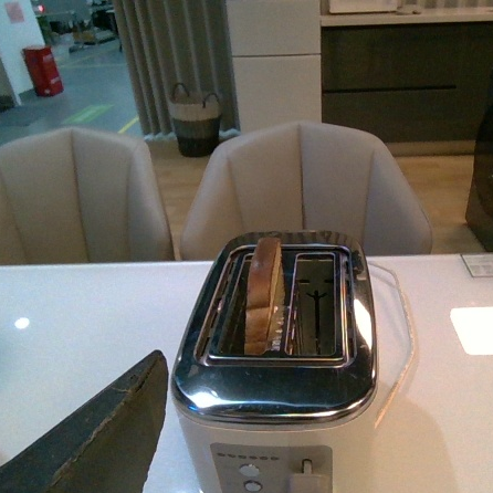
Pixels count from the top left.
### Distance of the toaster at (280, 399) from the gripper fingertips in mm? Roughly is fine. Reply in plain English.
Estimated at 201 millimeters.

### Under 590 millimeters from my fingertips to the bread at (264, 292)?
yes

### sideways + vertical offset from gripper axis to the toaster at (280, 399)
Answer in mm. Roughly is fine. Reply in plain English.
The gripper should go 29 millimeters left and 149 millimeters down.

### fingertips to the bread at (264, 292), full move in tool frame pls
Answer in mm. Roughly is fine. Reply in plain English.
Using the gripper's own axes, the move from the fingertips to the bread at (264, 292) is 45 millimeters left, 118 millimeters down and 214 millimeters forward.

